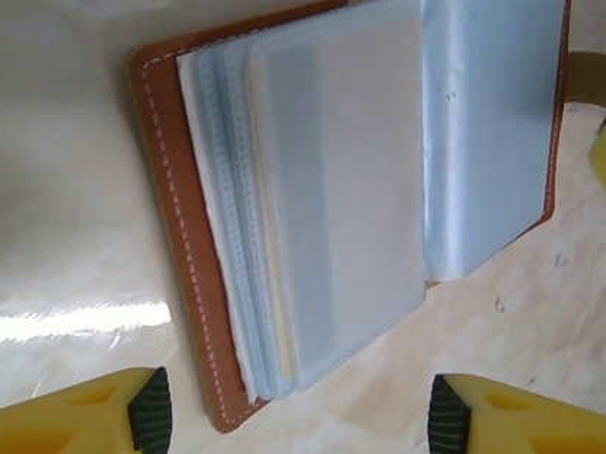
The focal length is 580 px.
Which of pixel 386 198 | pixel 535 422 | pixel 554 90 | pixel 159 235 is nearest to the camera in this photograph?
pixel 535 422

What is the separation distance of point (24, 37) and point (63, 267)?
45 mm

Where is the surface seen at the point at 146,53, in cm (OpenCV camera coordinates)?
(-3.0, -3.3, 10.6)

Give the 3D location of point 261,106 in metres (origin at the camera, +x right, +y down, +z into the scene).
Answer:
(-0.009, -0.025, 0.119)

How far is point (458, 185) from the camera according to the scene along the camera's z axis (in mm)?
175

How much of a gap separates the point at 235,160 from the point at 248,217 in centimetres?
1.4

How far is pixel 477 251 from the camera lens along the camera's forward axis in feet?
0.642

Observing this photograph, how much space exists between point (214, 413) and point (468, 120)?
0.109 metres

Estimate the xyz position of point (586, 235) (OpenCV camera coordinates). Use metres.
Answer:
(0.143, 0.004, 0.290)

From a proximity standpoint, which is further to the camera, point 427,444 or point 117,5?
point 427,444

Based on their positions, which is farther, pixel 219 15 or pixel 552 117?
pixel 552 117

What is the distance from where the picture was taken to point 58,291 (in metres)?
0.117

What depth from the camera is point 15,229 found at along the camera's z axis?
107 mm

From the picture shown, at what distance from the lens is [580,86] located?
0.212m

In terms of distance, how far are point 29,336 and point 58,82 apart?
52mm

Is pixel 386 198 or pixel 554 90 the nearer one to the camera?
pixel 386 198

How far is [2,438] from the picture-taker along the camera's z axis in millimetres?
71

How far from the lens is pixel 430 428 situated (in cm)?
9.8

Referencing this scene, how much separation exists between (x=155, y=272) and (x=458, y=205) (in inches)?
3.79

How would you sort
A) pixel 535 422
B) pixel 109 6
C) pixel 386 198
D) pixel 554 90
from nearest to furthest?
1. pixel 535 422
2. pixel 109 6
3. pixel 386 198
4. pixel 554 90

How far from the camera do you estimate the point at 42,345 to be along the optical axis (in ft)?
0.389

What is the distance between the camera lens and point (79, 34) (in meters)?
0.102

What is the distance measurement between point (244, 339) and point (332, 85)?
6.5 cm
